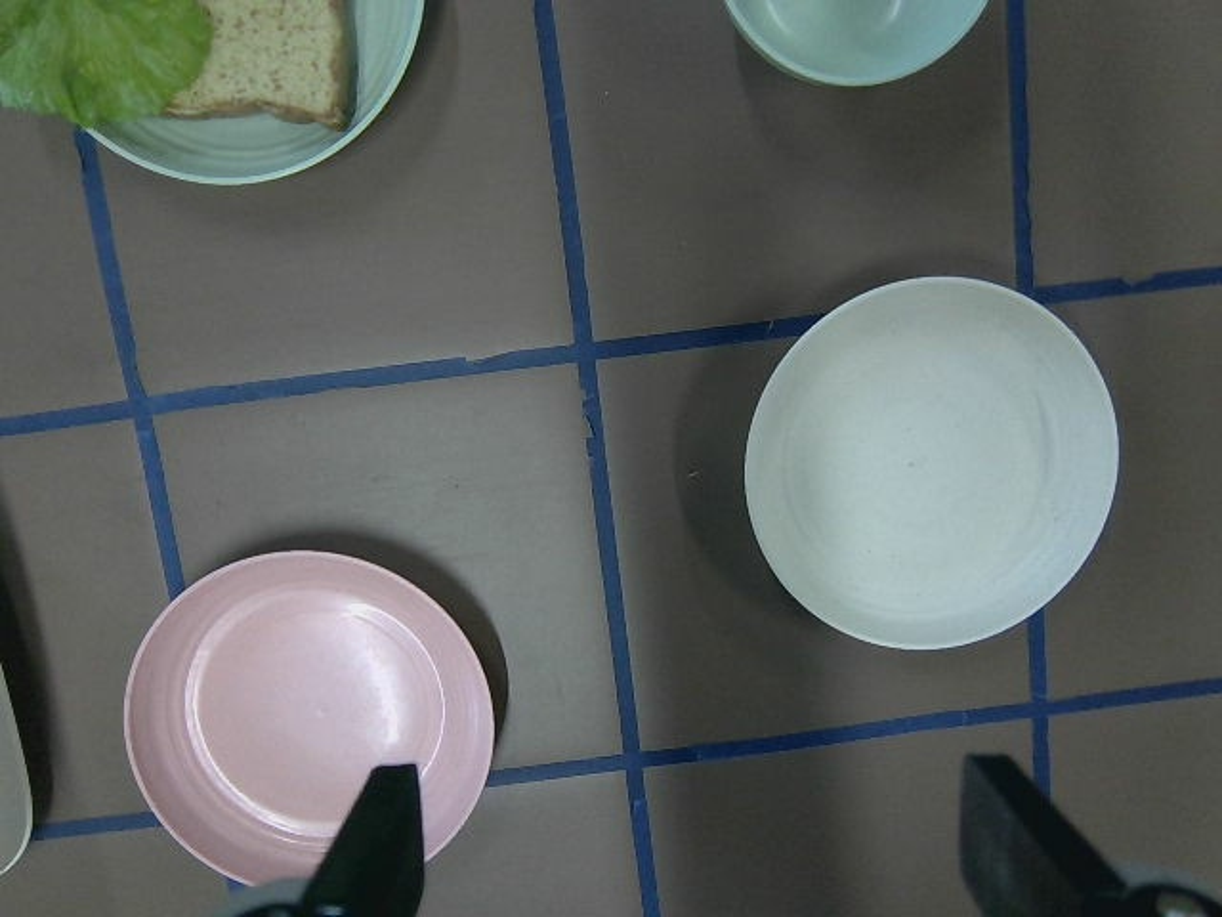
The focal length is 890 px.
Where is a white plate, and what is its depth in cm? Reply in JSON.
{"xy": [930, 444], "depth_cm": 49.1}
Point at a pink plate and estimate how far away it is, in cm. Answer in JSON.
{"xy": [302, 669], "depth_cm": 50.4}
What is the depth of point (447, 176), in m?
0.466
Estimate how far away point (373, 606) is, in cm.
49.6
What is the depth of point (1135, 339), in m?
0.492
